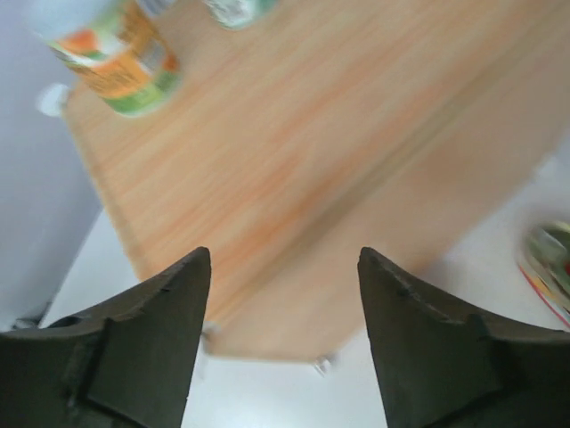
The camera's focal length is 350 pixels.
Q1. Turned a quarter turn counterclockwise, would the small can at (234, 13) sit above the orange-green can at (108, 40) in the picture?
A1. yes

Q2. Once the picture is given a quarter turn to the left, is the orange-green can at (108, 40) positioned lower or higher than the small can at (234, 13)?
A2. lower

